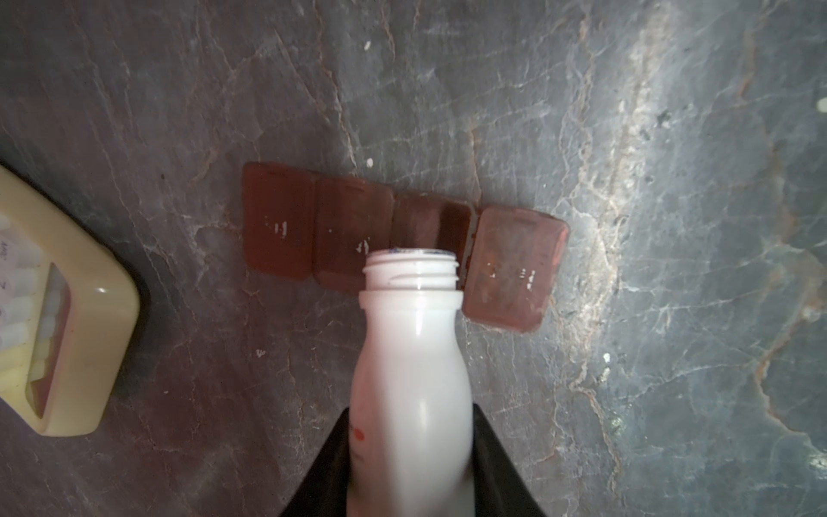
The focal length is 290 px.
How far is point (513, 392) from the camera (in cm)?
13.8
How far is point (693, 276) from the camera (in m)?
0.110
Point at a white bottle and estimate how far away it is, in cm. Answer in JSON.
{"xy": [411, 426], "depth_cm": 6.8}
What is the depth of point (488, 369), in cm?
13.7
